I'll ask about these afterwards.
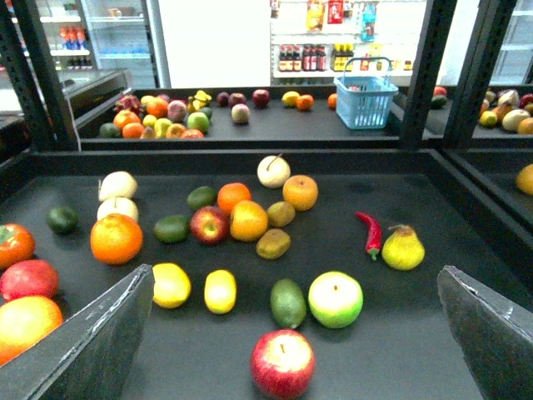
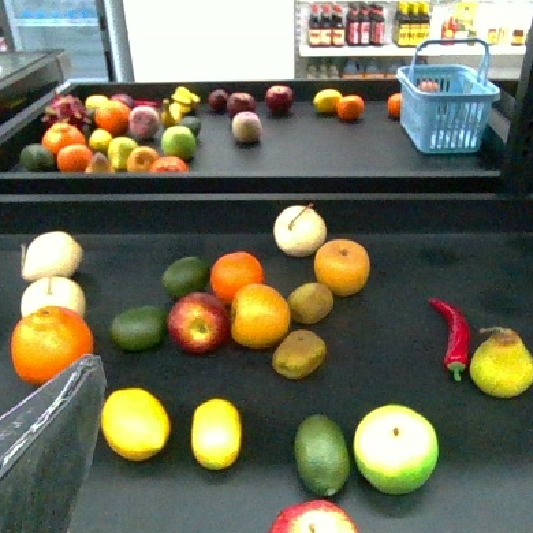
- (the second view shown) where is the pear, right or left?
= right
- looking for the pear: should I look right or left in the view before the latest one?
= right
